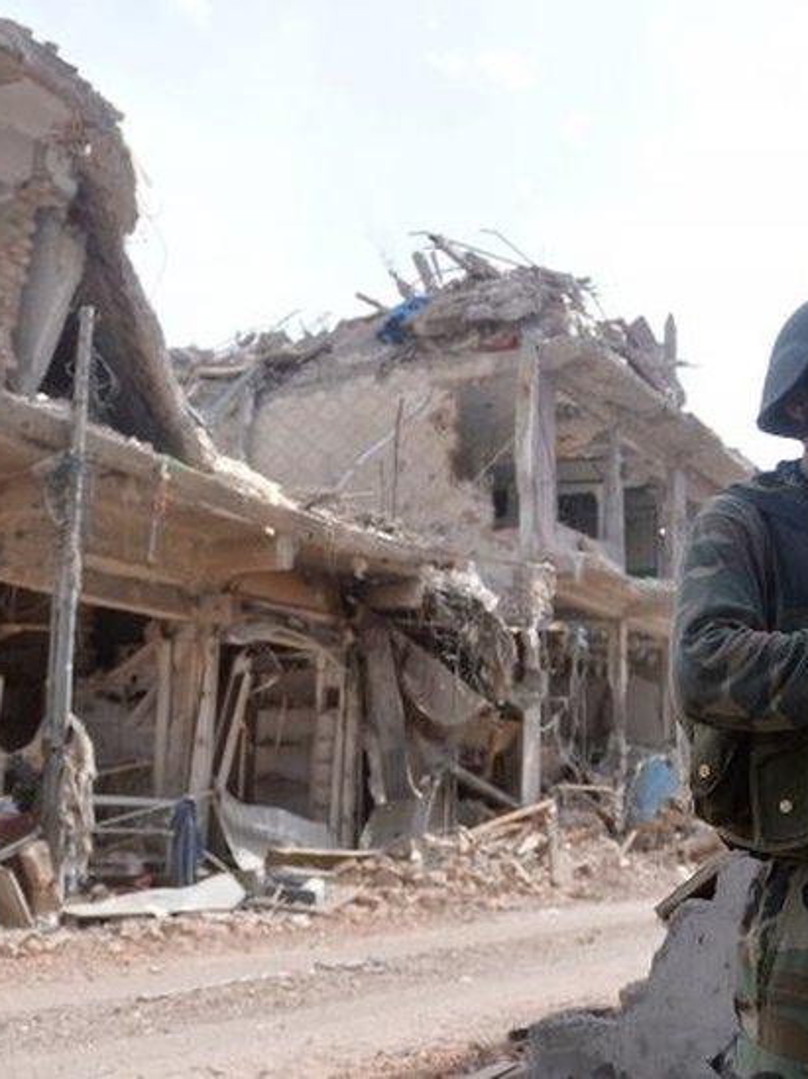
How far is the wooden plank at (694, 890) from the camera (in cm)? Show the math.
Opposite edges: (658, 920), (736, 854)
Actual size ≈ 28.4 cm
Size in the image = √((736 − 658)² + (920 − 854)²) = 102 px
Focal length ≈ 1270 px
Distance from the camera = focal length × actual size ÷ size in the image = 1270 × 28.4 ÷ 102 = 353.6 cm
